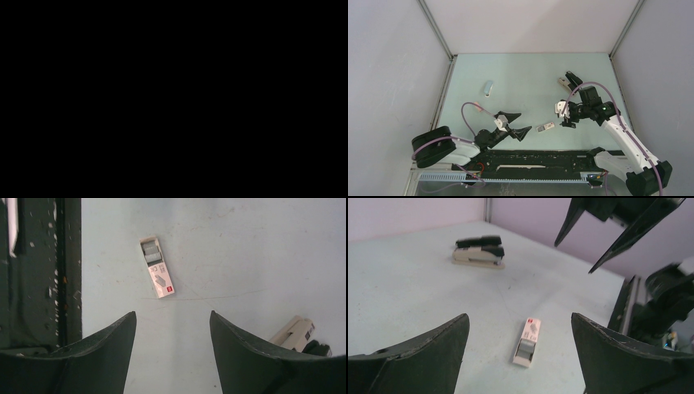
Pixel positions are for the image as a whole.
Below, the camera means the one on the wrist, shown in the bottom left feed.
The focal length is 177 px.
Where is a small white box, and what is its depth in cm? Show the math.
Position in the image: (162, 282)
Opposite edges: (147, 237), (166, 295)
Size in the image = sqrt((166 - 147)**2 + (295 - 237)**2) = 61 px
Actual size ~ 10.1 cm
Depth = focal length * actual size / size in the image = 177 * 10.1 / 61 = 29.3 cm
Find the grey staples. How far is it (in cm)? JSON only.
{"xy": [150, 252], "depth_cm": 29.7}
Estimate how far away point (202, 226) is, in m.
0.324
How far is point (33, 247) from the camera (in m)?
0.257
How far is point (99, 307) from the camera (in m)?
0.287
